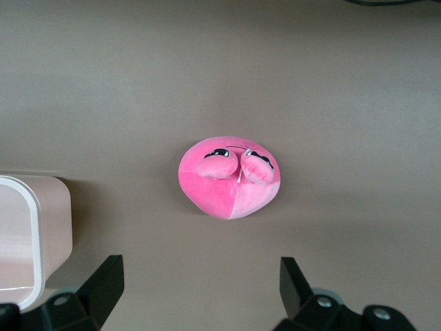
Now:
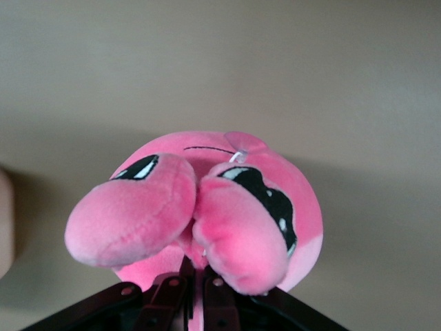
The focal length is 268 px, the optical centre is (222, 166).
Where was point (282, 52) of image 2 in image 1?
[246, 77]
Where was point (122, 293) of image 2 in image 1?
on the gripper
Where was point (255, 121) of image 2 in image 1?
[234, 123]
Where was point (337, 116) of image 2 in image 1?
[288, 113]
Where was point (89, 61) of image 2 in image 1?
[119, 98]
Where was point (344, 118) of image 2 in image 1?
[293, 114]
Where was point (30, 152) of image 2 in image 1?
[80, 165]
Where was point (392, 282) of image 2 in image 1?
[346, 224]
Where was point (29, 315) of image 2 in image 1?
hidden
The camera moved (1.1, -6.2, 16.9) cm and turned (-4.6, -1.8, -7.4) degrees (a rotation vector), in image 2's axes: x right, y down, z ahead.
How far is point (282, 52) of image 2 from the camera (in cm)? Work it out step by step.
Match in image 1: (246, 77)
Lens distortion: small
With the camera's turn undone = (246, 77) rotated by (4.6, 1.8, 7.4) degrees = (268, 57)
Disparity in x = 268 − 282 = -14 px
Pixels from centre = 268 − 222 = 46 px
Depth = (focal length × move right − pixels from centre × move ahead) / disparity = (268 × 1.1 − 46 × 16.9) / (-14) = (294.8 − 777.4) / (-14) = -482.6 / (-14) = 34.5 cm
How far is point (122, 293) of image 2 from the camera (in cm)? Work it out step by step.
Match in image 1: it moves with the camera, so can't triangulate
Estimated depth ≈ 10.7 cm
